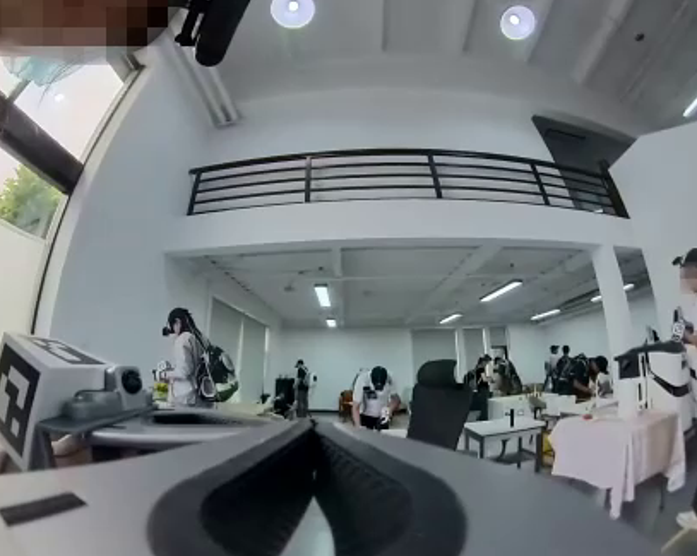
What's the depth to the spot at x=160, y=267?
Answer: 248.4 centimetres
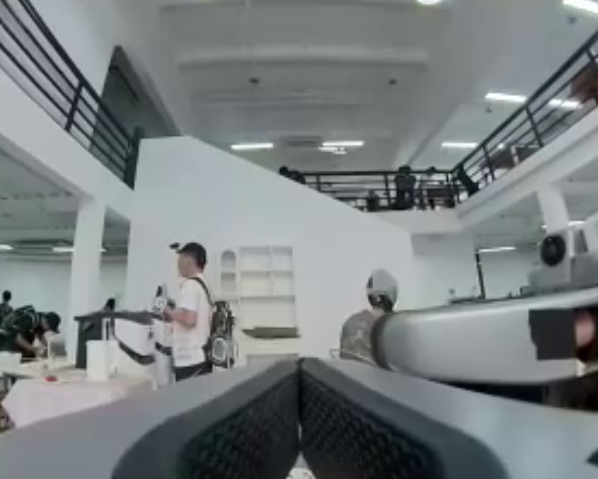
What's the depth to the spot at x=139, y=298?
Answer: 378.2 centimetres
